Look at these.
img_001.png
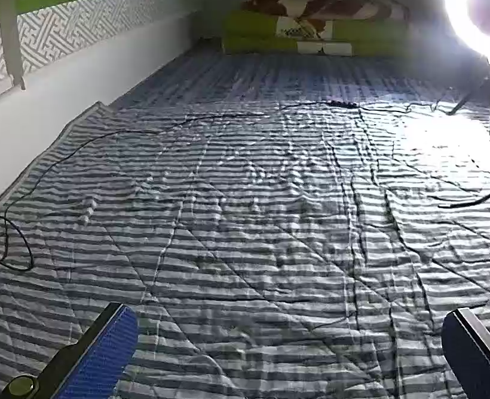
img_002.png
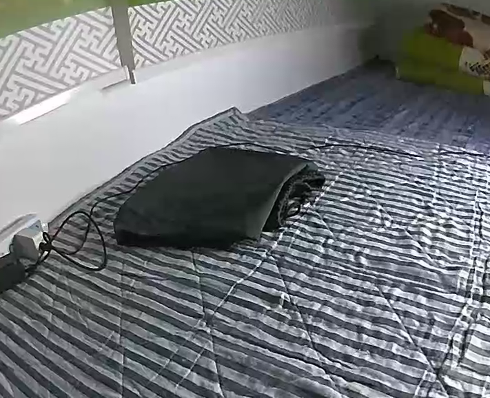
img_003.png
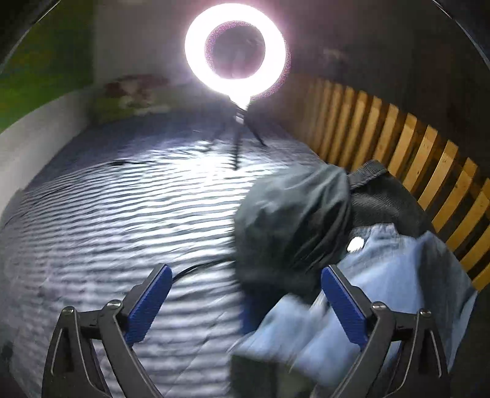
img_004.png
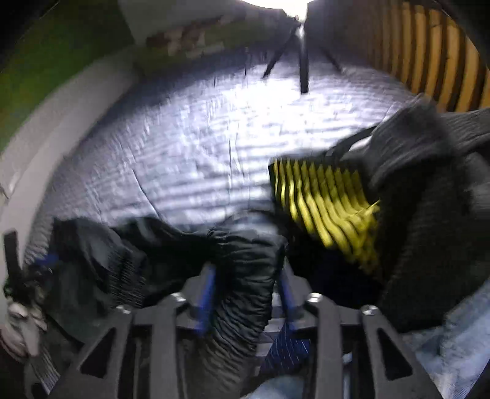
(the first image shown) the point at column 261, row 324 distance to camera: 45.0 centimetres
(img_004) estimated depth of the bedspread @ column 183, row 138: 27.3 centimetres
